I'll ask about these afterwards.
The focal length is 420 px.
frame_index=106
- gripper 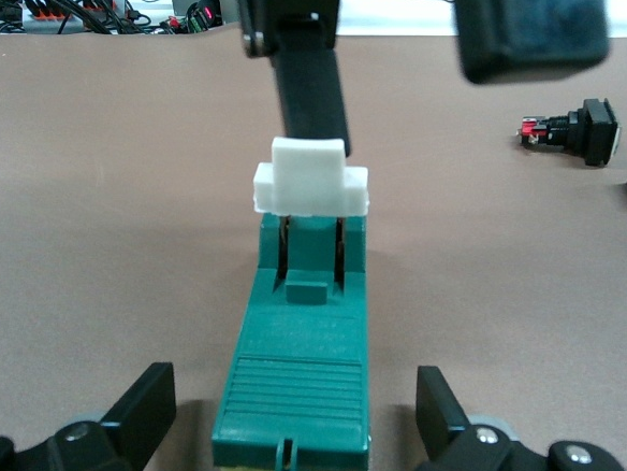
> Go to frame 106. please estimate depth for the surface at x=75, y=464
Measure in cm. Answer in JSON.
{"value_cm": 9.7}
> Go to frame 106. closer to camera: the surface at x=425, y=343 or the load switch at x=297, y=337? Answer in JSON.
{"value": "load switch at x=297, y=337"}
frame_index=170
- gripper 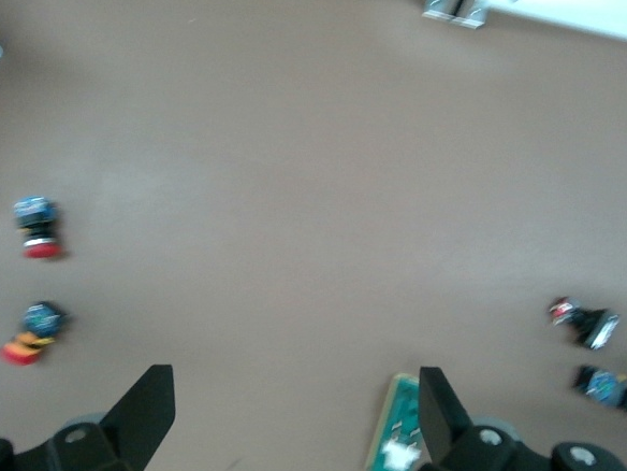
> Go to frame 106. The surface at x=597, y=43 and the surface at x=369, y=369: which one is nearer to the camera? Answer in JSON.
{"value": "surface at x=597, y=43"}
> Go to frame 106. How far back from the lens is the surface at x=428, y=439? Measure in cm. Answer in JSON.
{"value_cm": 13.2}
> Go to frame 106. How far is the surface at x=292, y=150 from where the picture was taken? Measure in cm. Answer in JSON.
{"value_cm": 14.7}
